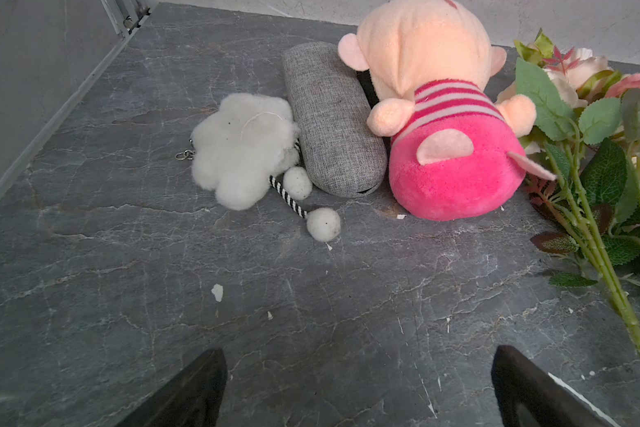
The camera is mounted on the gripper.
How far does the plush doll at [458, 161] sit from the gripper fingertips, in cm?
11.5 centimeters
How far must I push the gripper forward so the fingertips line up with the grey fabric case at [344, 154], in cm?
12.5 centimeters
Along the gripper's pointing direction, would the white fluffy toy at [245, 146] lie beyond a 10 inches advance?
No
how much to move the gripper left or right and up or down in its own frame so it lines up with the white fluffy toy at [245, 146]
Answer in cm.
Left: 7.4 centimeters / up: 4.2 centimeters
